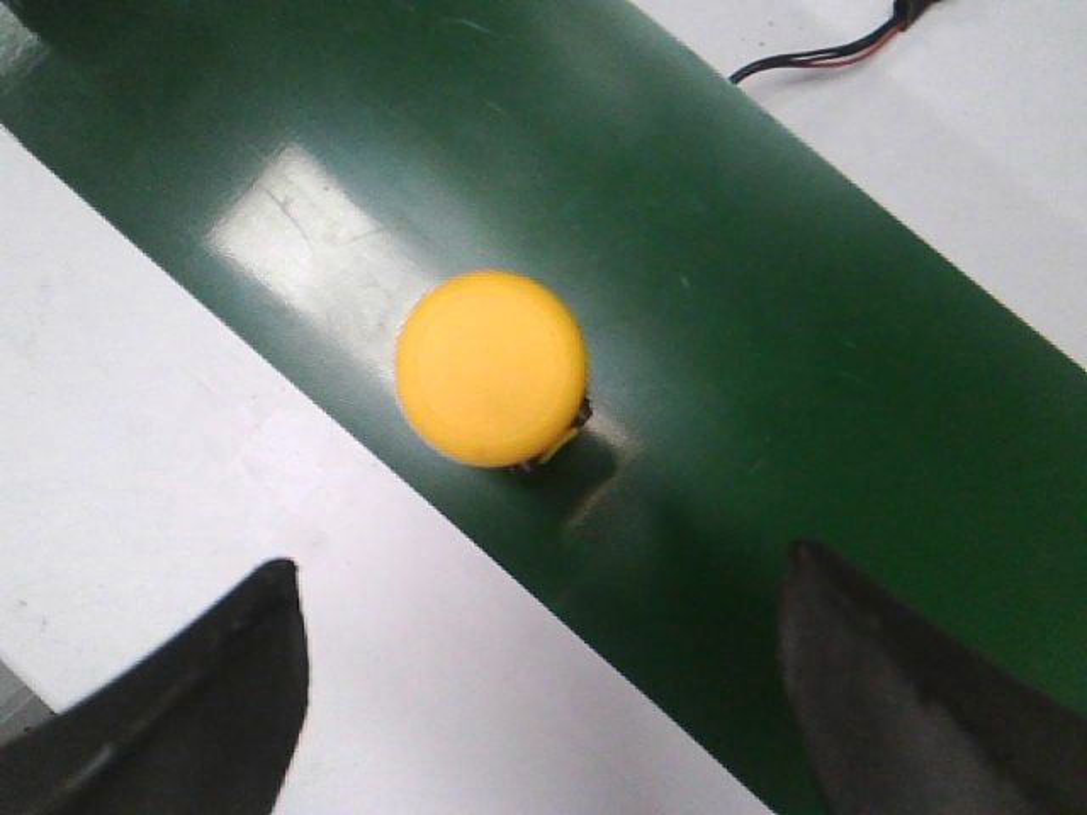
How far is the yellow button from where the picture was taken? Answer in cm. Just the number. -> 12.4
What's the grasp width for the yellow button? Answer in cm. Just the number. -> 2.9
